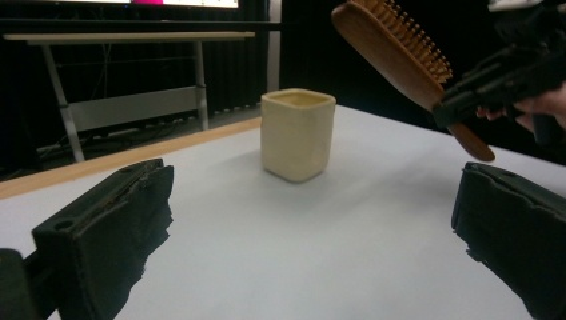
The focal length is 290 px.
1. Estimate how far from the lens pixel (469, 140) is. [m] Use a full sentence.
The range from the camera to pixel (469, 140) is 0.308 m.
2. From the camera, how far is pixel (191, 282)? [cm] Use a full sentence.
The depth of pixel (191, 282) is 24.9 cm.
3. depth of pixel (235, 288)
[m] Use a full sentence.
From where the picture was taken, pixel (235, 288) is about 0.245 m away.
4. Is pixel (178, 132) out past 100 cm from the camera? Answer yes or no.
Yes.
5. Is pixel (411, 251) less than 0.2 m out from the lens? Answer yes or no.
No.
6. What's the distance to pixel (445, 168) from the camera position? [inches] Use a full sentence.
Pixel (445, 168) lies at roughly 18.2 in from the camera.
